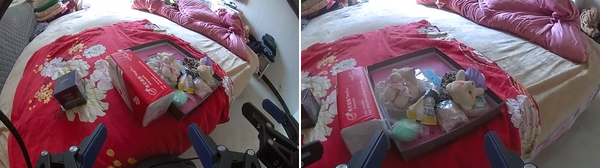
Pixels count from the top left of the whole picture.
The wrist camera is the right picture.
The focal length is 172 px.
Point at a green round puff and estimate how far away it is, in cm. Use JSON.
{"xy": [405, 129], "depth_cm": 27.8}
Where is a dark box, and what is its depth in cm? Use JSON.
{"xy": [302, 109], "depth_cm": 30.7}
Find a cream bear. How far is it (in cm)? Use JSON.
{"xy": [399, 87], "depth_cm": 31.4}
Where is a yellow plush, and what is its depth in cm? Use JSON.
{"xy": [463, 90], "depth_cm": 31.4}
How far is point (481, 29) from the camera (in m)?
0.761
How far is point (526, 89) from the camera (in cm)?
40.0
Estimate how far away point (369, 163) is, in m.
0.088
